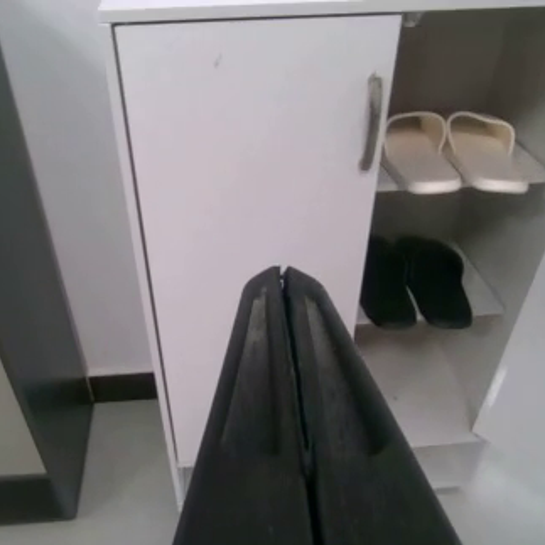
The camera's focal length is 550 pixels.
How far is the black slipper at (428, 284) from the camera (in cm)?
79.9
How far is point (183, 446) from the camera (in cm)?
78.5
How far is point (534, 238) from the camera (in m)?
0.660
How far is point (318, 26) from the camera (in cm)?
45.2
